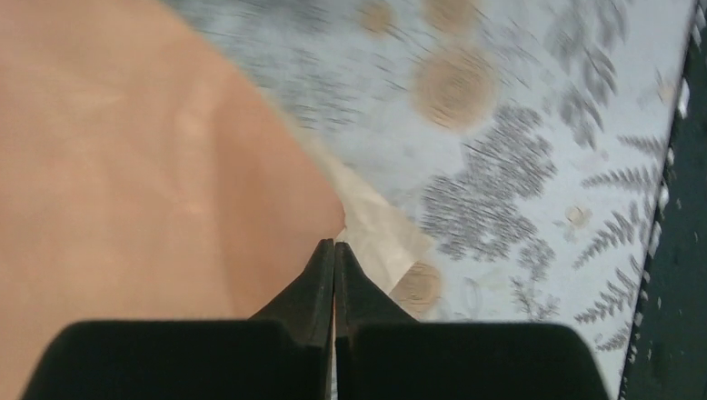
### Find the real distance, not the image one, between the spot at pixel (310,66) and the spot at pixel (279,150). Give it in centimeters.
Approximately 4.7 centimeters.

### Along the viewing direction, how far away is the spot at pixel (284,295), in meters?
Roughly 0.092 meters from the viewpoint.

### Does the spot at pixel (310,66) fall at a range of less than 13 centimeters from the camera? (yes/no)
no

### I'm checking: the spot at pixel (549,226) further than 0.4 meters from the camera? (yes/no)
no

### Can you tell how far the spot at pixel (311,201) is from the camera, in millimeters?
The camera is 204 millimeters from the spot at pixel (311,201).

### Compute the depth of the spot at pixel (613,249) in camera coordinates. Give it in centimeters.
Maybe 20.5 centimeters.

